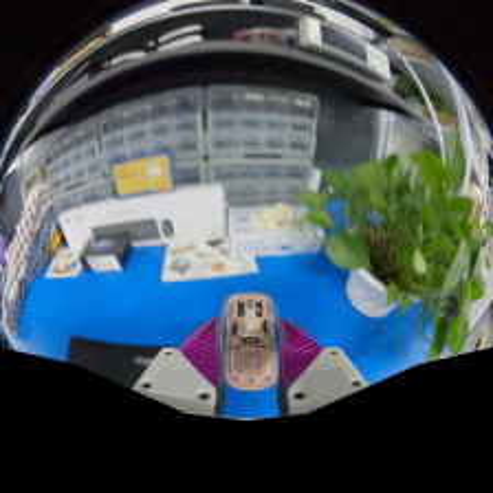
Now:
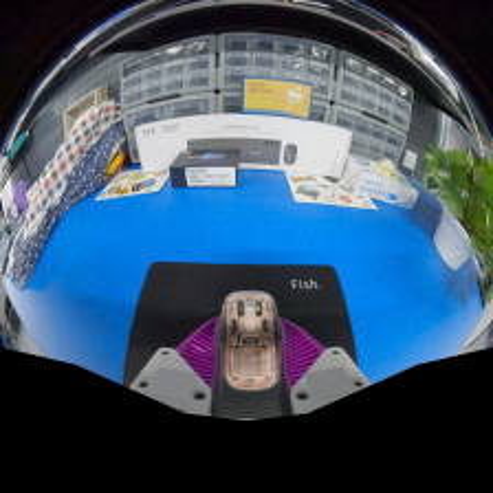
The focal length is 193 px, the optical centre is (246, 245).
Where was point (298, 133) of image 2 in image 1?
[168, 206]
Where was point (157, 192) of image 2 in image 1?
[77, 275]
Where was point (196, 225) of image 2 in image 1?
[92, 308]
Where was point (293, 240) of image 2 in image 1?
[147, 323]
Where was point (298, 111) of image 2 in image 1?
[162, 185]
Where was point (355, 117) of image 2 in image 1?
[236, 165]
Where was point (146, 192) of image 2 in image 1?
[71, 274]
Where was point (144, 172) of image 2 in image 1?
[72, 252]
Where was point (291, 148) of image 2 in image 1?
[166, 222]
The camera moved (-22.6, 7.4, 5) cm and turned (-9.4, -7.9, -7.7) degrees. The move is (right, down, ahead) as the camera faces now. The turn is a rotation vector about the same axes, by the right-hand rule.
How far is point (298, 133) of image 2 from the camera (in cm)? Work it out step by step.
Same point in image 1: (168, 206)
Lens distortion: too large to triangulate
Depth ≈ 37.2 cm
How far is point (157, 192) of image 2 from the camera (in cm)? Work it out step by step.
Same point in image 1: (77, 275)
Lens distortion: too large to triangulate
Depth ≈ 38.8 cm
